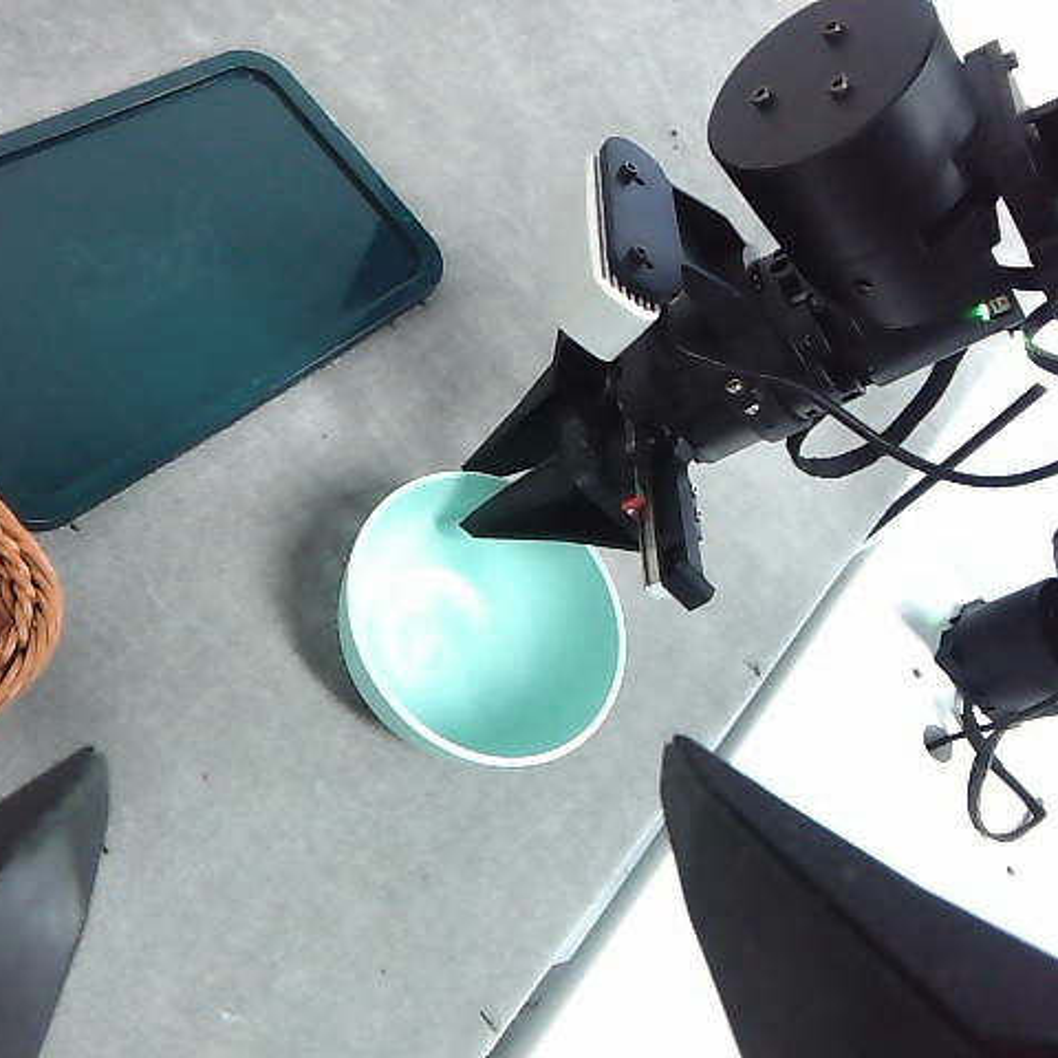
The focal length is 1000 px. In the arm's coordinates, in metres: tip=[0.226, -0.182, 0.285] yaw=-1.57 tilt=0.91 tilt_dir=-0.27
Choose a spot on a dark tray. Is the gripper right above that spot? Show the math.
Dark tray: pixel (91, 285)
Going straight down, the gripper lands at: (145, 977)
Offset right in the image: about -0.058 m
Offset up in the image: about 0.275 m
Image right, in the arm's axes = (cos(yaw), sin(yaw)) = (cos(-1.57), sin(-1.57)) = (0.001, -1.000)
Image up, in the arm's axes = (-sin(yaw), cos(yaw)) = (1.000, 0.001)
Move = offset right * image right + offset up * image up = -0.058 * (0.001, -1.000) + 0.275 * (1.000, 0.001) = (0.275, 0.058) m
Goal = tip + move = (0.226, -0.182) + (0.275, 0.058) = (0.501, -0.124) m
Length of the move = sqrt(0.275^2 + 0.058^2) = 0.281 m
Lined up (within 0.02 m)? 0.281 >= 0.02, so no
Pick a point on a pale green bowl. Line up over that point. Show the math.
Pale green bowl: pixel (483, 644)
Going straight down, the gripper lands at: (145, 977)
Offset right in the image: about 0.131 m
Offset up in the image: about 0.138 m
Image right, in the arm's axes = (cos(yaw), sin(yaw)) = (cos(-1.57), sin(-1.57)) = (0.001, -1.000)
Image up, in the arm's axes = (-sin(yaw), cos(yaw)) = (1.000, 0.001)
Move = offset right * image right + offset up * image up = 0.131 * (0.001, -1.000) + 0.138 * (1.000, 0.001) = (0.138, -0.131) m
Goal = tip + move = (0.226, -0.182) + (0.138, -0.131) = (0.364, -0.313) m
Length of the move = sqrt(0.138^2 + (-0.131)^2) = 0.190 m
Lined up already (within 0.02 m)? 0.190 >= 0.02, so no
